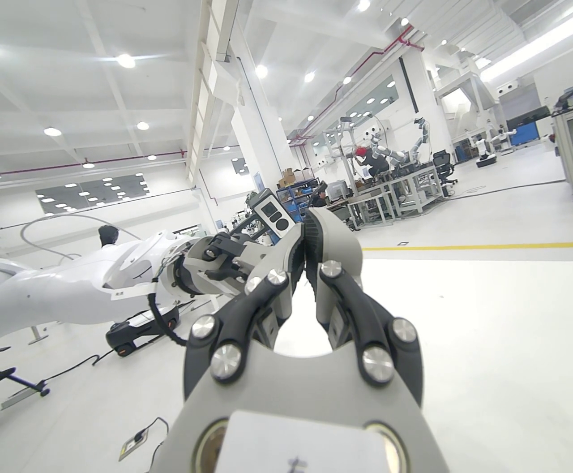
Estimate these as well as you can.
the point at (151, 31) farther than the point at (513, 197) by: 1.12m
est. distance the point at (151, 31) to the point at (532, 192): 7.42m
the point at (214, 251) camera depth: 0.17m
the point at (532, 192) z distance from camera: 2.88m
